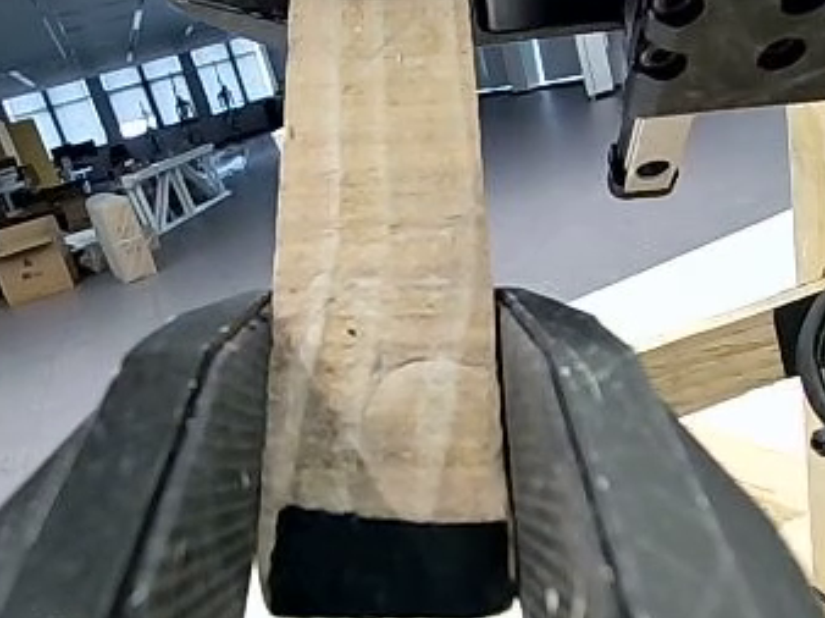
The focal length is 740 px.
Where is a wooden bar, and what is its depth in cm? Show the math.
Location: (384, 475)
Opposite edges: (273, 291), (488, 281)
Size in the image = sqrt((488 - 273)^2 + (291 - 281)^2) = 215 px
Real size ≈ 2.6 cm
Depth = focal length * real size / size in the image = 740 * 2.6 / 215 = 8.9 cm
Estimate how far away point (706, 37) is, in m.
0.100
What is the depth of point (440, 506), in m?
0.081
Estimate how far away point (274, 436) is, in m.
0.085
